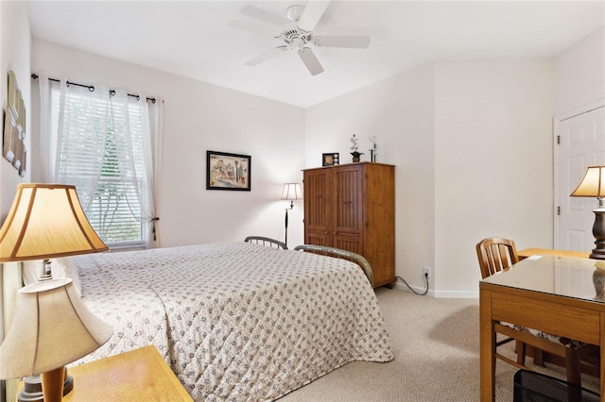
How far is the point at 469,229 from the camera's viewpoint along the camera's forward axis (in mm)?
3545

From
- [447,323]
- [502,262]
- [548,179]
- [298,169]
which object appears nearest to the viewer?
[502,262]

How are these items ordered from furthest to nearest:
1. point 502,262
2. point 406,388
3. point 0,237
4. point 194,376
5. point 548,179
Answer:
point 548,179 → point 502,262 → point 406,388 → point 194,376 → point 0,237

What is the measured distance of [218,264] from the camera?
2188 mm

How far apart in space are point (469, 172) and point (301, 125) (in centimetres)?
279

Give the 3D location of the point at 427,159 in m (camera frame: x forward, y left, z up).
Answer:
(3.64, -1.54, 0.51)

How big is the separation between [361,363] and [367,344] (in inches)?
5.2

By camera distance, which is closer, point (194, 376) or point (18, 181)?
point (194, 376)

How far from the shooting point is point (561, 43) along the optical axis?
311cm

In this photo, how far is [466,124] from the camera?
3561 mm

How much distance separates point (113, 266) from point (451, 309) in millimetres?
3172

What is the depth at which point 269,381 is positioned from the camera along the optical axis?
167 centimetres

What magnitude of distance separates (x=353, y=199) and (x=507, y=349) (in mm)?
2073

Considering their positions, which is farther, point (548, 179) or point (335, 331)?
point (548, 179)

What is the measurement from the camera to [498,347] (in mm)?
2371

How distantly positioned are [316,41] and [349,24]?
365mm

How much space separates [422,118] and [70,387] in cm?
389

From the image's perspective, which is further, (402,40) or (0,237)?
(402,40)

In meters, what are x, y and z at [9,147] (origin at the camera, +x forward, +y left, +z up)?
(1.44, 1.42, 0.26)

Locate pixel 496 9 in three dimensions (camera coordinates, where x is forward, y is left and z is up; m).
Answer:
(2.55, -1.67, 1.64)

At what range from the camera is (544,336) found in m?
1.92

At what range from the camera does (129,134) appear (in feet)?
11.0

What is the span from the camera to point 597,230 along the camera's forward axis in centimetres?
201
